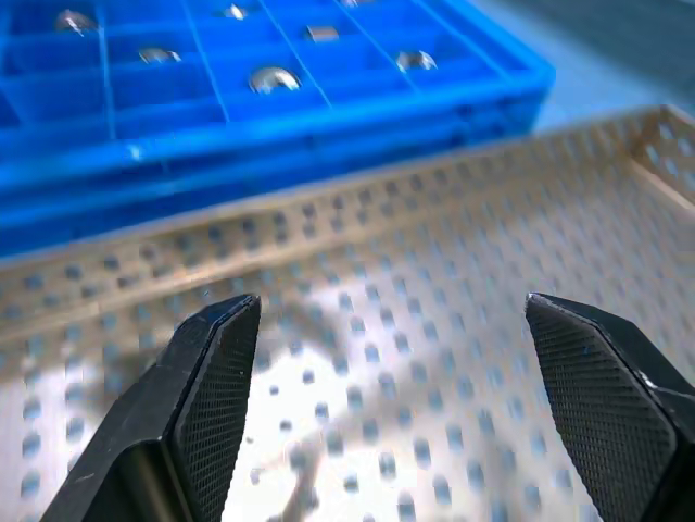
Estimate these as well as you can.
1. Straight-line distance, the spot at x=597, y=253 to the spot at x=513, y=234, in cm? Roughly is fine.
Straight line: 5 cm.
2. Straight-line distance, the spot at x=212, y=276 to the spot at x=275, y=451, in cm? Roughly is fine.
Straight line: 8 cm.
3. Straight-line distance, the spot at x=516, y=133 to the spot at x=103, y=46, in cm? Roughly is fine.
Straight line: 26 cm.
